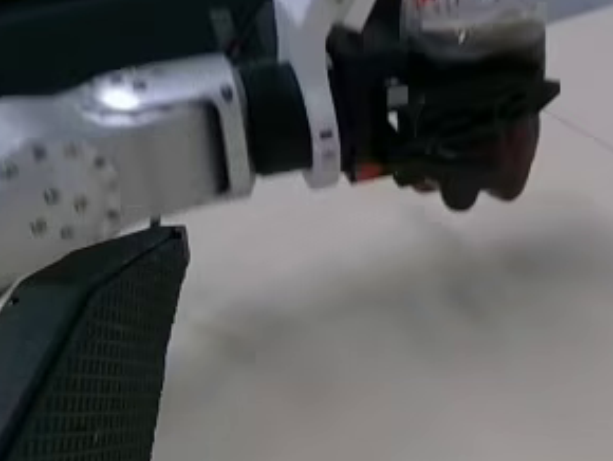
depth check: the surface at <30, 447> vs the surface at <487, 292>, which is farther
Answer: surface at <487, 292>
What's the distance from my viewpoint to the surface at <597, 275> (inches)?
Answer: 14.4
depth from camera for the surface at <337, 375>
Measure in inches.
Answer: 13.6
